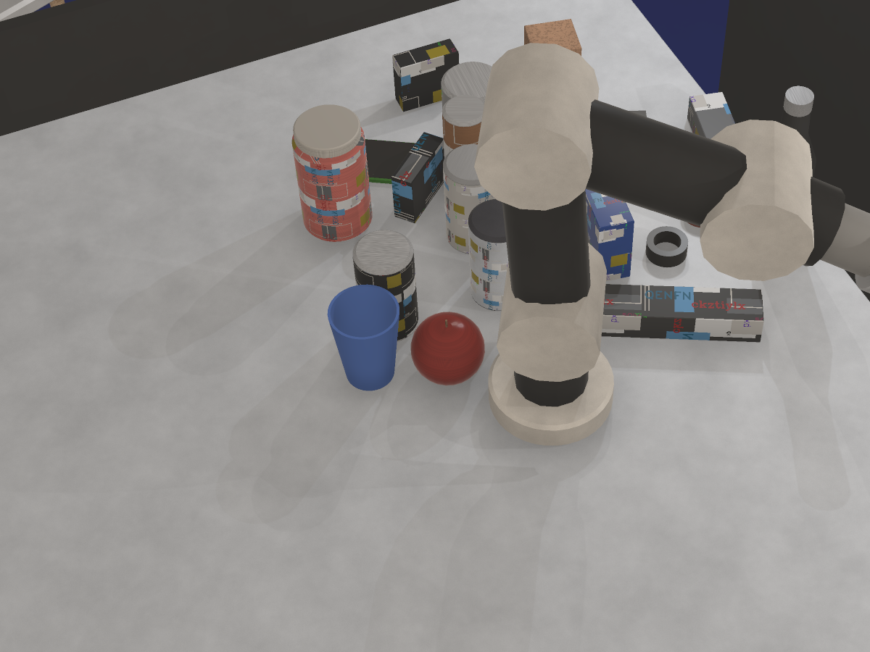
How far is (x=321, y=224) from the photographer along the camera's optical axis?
190.8cm

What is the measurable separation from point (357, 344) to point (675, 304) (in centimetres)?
36.1

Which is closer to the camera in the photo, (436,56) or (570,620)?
(570,620)

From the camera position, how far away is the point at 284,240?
1.94 m

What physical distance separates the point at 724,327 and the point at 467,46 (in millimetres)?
584

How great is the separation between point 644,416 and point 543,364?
170 mm

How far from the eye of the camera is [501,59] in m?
1.48

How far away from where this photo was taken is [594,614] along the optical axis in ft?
5.25

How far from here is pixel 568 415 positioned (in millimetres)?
1713

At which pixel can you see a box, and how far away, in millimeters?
(683, 313), 1794 millimeters

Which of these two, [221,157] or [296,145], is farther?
[221,157]

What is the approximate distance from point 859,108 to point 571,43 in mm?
420

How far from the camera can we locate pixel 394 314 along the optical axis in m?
1.75

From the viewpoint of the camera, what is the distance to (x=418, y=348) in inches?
68.89

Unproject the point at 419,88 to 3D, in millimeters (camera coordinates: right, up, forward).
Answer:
(-20, 300, 2057)

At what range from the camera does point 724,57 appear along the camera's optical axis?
251.8 cm

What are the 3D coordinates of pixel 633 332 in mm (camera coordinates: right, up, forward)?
(221, -8, 1815)

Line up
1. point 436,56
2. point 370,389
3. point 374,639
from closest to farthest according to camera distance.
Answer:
1. point 374,639
2. point 370,389
3. point 436,56
